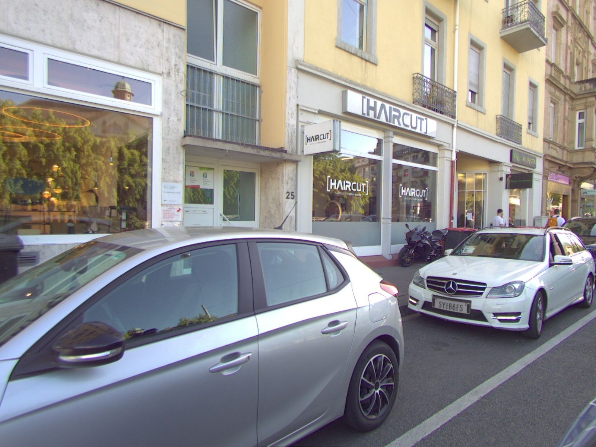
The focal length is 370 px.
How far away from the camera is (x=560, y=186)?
19.4 metres

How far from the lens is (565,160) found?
63.8 ft

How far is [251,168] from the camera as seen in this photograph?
8202 mm

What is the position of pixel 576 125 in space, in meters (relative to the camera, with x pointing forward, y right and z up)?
(20.80, 15.91, 5.40)

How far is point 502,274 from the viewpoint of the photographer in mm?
4842

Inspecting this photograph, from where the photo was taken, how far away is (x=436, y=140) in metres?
11.7

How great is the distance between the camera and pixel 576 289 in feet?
19.3

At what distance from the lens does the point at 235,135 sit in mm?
7848

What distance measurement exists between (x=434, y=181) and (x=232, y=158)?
24.1 ft

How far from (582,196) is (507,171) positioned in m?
11.1

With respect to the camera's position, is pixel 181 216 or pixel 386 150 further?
pixel 386 150

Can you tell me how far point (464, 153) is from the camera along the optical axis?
50.0 ft

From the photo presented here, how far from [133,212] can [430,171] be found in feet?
29.7

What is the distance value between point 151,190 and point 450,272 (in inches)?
187

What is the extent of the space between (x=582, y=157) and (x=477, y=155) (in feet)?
34.0

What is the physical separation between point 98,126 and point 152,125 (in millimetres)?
4772

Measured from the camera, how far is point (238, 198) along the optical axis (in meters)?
9.20

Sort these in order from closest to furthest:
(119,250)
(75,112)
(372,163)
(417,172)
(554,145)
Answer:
1. (119,250)
2. (75,112)
3. (372,163)
4. (417,172)
5. (554,145)

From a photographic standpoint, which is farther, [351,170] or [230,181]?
[351,170]

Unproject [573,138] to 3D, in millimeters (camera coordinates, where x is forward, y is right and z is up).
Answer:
(20849, 15770, 4693)

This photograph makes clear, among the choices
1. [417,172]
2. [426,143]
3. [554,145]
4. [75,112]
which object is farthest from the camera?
[554,145]

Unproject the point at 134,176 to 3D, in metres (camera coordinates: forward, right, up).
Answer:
(7.35, -3.23, 0.89)

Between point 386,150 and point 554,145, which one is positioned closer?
point 386,150
